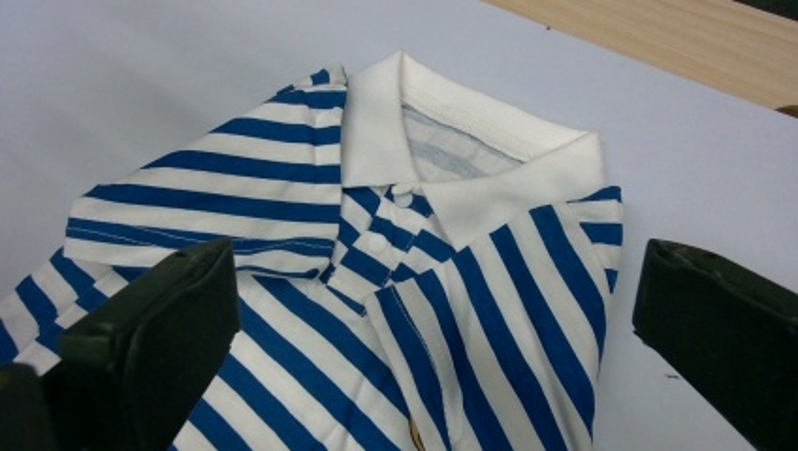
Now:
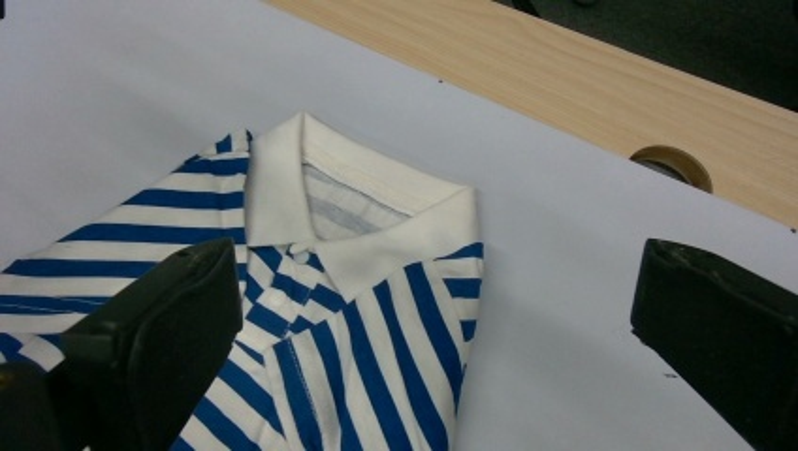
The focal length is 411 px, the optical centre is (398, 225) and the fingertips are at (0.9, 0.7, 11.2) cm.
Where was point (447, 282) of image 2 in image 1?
[584, 227]
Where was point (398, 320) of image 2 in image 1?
[527, 267]
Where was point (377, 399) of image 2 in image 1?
[504, 354]
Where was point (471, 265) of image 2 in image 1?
[612, 209]
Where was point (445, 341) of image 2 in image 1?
[588, 290]
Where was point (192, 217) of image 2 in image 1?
[284, 150]
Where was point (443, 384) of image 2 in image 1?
[589, 339]
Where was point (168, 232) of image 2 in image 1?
[258, 165]
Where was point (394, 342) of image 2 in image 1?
[521, 293]
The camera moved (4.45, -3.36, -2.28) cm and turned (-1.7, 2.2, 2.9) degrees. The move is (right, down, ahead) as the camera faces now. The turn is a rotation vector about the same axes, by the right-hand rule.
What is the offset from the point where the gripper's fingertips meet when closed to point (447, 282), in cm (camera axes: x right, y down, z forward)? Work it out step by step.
In image 1: (584, 227)
Lens distortion: small
With the camera's turn undone = (584, 227) rotated by (1.7, -2.2, -2.9) degrees = (565, 206)
Shift in x = 565 - 447 = 118 px
Pixels from centre = 565 - 398 = 167 px
Depth = (focal length × move right - pixels from centre × move ahead) / shift = (411 × 4.45 - 167 × (-2.28)) / 118 = (1828.95 - (-380.76)) / 118 = 2209.71 / 118 = 18.7 cm
Right of the camera = (x - centre x) × depth / focal length = (447 - 398) × 18.7 / 411 = 2.2 cm
Down from the camera = (y - centre y) × depth / focal length = (282 - 225) × 18.7 / 411 = 2.6 cm
From the fingertips = (right, down, depth) - fingertips = (2.2, 2.6, 18.7) - (0.9, 0.7, 11.2) = (1.3, 1.9, 7.5) cm
Is that point where the fingertips would close? no
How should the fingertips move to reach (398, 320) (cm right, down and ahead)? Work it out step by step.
In image 1: (527, 267)
Lens distortion: small
With the camera's turn undone = (527, 267) rotated by (1.7, -2.2, -2.9) degrees = (511, 248)
Shift in x = 511 - 398 = 113 px
Pixels from centre = 511 - 398 = 113 px
Depth = (focal length × move right - pixels from centre × move ahead) / shift = (411 × 4.45 - 113 × (-2.28)) / 113 = (1828.95 - (-257.64)) / 113 = 2086.59 / 113 = 18.5 cm
Right of the camera = (x - centre x) × depth / focal length = (398 - 398) × 18.5 / 411 = 0.0 cm
Down from the camera = (y - centre y) × depth / focal length = (320 - 225) × 18.5 / 411 = 4.3 cm
From the fingertips = (right, down, depth) - fingertips = (0.0, 4.3, 18.5) - (0.9, 0.7, 11.2) = (-0.9, 3.6, 7.3) cm
Is that point where the fingertips would close? no
